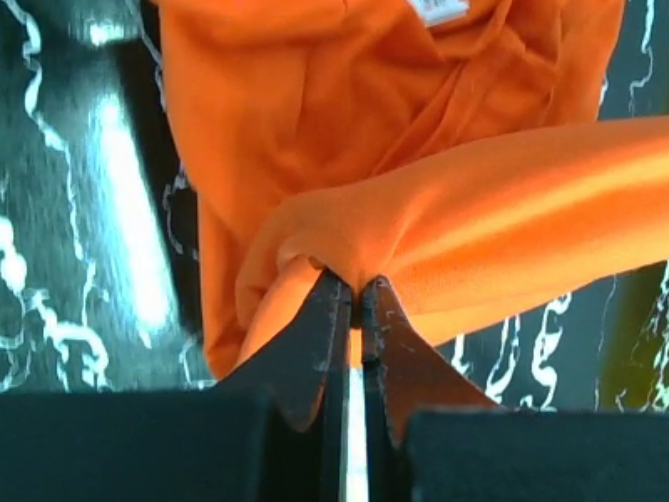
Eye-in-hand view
(1) Find which of the surface at (129, 67) and the surface at (502, 76) lies farther from the camera.
Solution: the surface at (502, 76)
(2) Of the surface at (358, 228) and the surface at (454, 94), is the latter farther from the camera? Reply YES or NO.
Solution: YES
(3) What is the distance between the camera and the surface at (136, 193)? No need to be exact.
Solution: 255 mm
(4) Determine whether the surface at (454, 231) is located at a distance greater than 300 mm from the camera. Reply YES or NO.
Solution: NO
(5) Tell me the distance between the surface at (129, 67) and the surface at (111, 295). No need to be exact.
Solution: 92 mm
(6) So is the surface at (111, 295) further from the camera than 100 mm, would you say? Reply YES or NO.
Solution: YES
